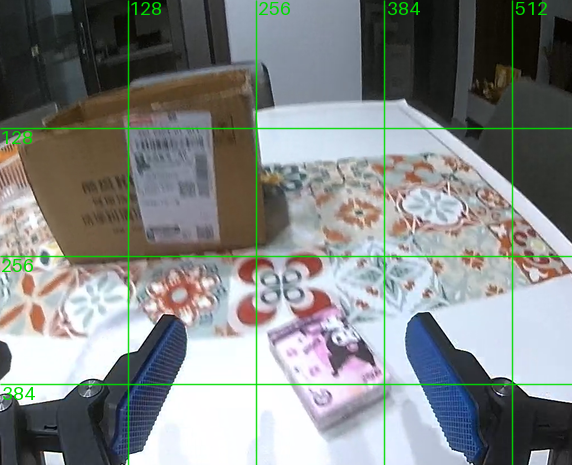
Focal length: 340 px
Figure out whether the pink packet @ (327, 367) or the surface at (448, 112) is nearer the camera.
The pink packet @ (327, 367), I think.
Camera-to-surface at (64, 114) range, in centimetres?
Maybe 33.1 centimetres.
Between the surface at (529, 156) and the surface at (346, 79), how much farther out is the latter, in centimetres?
The surface at (346, 79) sits 101.8 centimetres further back.
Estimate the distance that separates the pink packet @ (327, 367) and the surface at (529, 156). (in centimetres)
It comes to 46.4 centimetres.
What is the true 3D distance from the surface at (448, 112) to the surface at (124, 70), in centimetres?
Somewhere around 322.8 centimetres.
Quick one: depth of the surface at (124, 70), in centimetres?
The depth is 300.2 centimetres.
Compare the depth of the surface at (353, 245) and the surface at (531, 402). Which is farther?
The surface at (353, 245) is deeper.
